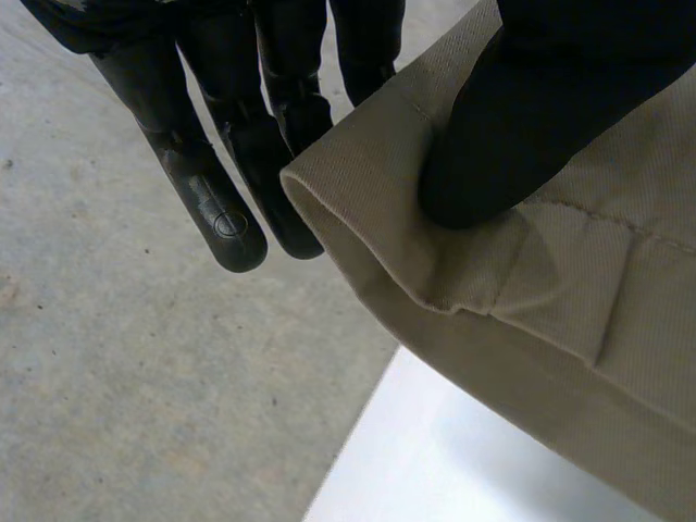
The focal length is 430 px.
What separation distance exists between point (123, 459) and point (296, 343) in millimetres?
225

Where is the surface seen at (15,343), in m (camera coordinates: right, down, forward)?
(-0.355, 0.084, 0.450)

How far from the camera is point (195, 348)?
490 millimetres

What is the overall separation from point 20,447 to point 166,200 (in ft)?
0.99

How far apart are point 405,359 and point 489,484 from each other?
229mm

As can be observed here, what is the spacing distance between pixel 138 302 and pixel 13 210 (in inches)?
6.49

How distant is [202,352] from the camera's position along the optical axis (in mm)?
492

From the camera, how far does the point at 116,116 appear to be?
1.619 ft

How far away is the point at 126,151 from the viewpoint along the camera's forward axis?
49.2 centimetres

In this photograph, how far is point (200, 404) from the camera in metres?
0.49

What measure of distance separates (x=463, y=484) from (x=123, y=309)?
0.39 meters

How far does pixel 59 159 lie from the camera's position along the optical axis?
0.48 meters

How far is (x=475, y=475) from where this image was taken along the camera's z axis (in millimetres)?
292

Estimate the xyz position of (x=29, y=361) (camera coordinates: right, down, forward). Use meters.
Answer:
(-0.341, 0.104, 0.452)

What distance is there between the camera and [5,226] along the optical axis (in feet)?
1.50

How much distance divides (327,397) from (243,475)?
13.0cm

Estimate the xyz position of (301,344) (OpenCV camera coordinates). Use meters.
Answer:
(-0.057, 0.096, 0.518)

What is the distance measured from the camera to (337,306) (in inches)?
20.95
